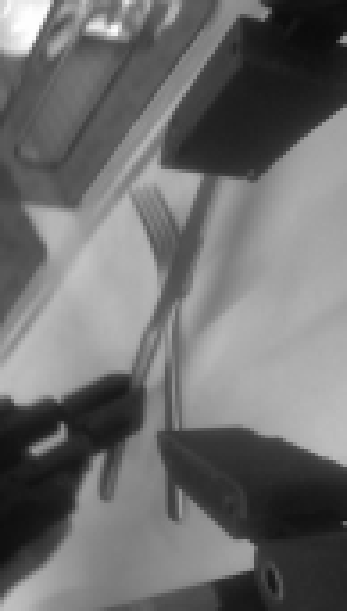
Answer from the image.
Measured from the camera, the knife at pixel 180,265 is 9 inches away.
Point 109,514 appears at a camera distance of 11 inches.
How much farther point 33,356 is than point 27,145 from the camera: 4 inches.
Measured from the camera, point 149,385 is 10 inches away.
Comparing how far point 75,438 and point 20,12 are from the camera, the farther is point 20,12.
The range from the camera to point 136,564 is 10 inches.
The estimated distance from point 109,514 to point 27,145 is 9 inches.
